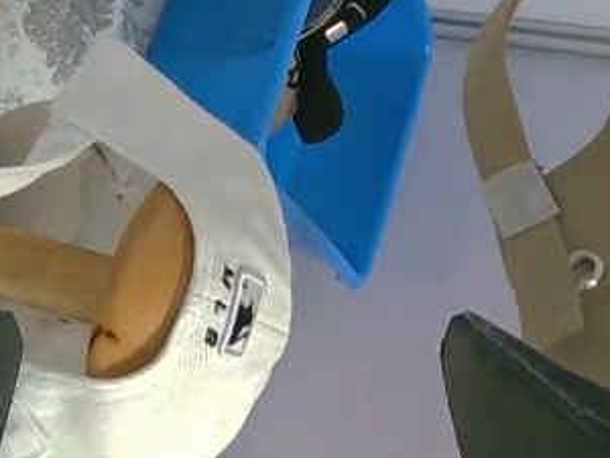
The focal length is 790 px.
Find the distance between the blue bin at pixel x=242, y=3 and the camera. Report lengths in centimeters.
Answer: Roughly 56 centimeters.
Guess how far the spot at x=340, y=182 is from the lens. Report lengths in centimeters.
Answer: I'd say 90 centimeters.
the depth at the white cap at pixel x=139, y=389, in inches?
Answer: The white cap at pixel x=139, y=389 sits about 9 inches away.
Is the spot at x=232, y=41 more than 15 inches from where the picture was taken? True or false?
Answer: True.
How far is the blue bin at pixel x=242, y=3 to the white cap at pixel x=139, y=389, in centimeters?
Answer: 39 centimeters or so.
